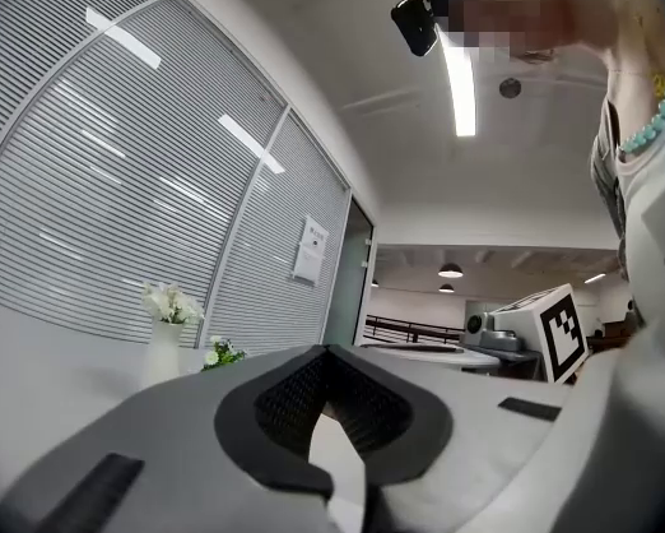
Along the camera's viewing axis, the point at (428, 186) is 277.7cm out.
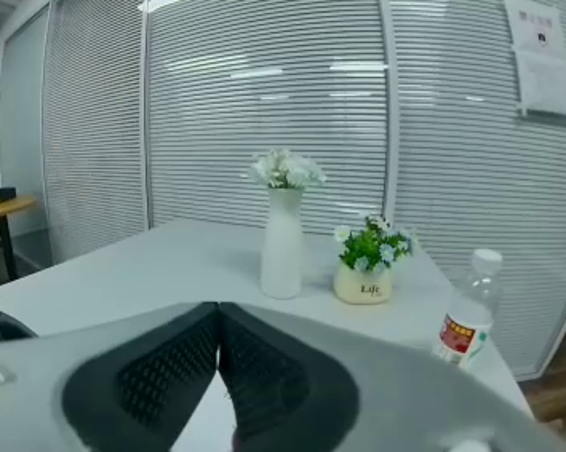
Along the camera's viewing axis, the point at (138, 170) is 107.7cm out.
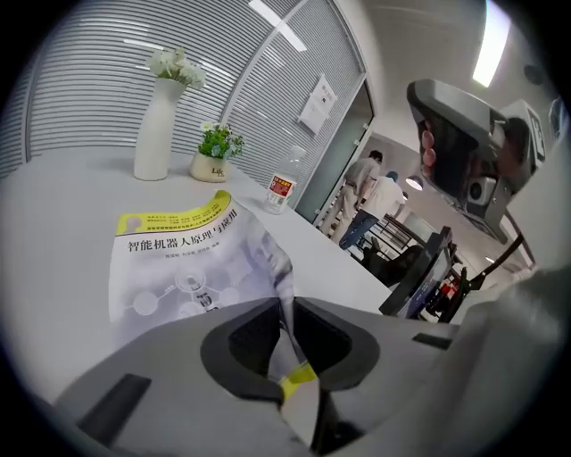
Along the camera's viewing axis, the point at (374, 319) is 5.6cm out.
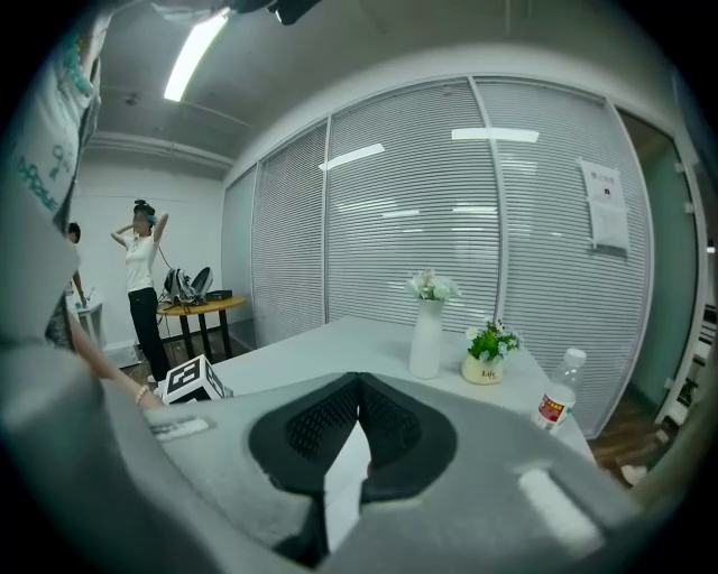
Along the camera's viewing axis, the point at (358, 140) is 101.8cm out.
